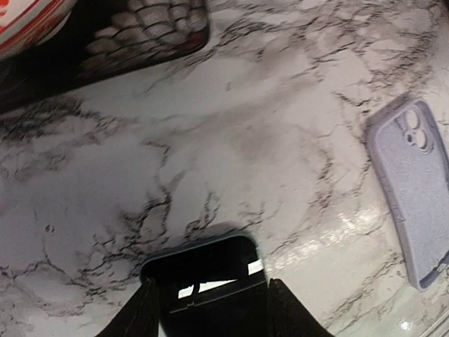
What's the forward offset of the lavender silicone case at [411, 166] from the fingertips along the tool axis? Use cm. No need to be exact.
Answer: About 8 cm
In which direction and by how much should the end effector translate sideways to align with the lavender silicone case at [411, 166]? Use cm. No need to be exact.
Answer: Right 16 cm
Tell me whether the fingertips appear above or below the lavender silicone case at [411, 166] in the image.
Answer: Below
